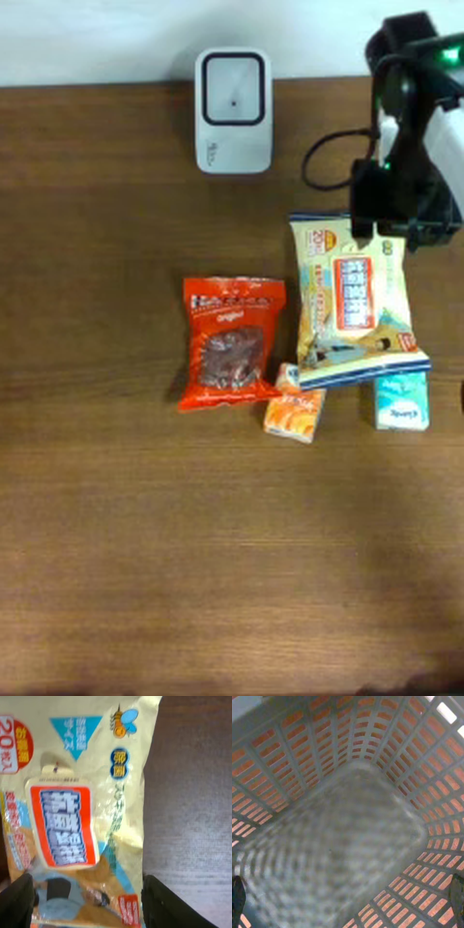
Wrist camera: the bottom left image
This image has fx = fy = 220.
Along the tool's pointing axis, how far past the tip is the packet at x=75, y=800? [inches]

2.4 inches ahead.

